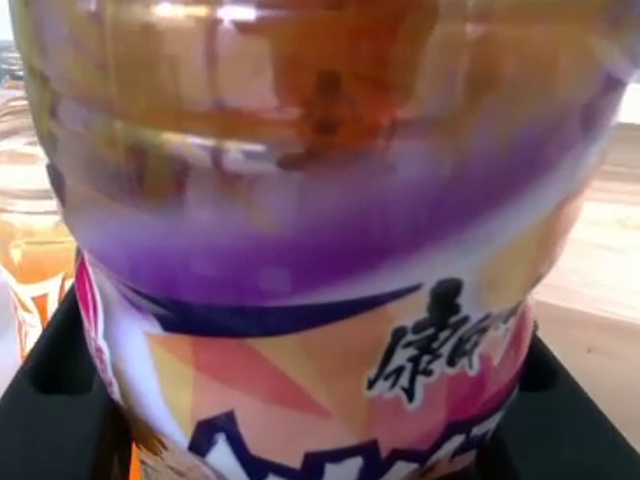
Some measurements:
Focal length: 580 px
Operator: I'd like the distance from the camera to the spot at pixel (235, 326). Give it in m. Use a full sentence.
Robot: The distance between the lens and the spot at pixel (235, 326) is 0.061 m.
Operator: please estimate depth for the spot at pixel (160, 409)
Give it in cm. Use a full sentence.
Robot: The spot at pixel (160, 409) lies at roughly 7.0 cm from the camera.
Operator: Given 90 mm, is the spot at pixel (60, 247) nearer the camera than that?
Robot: no
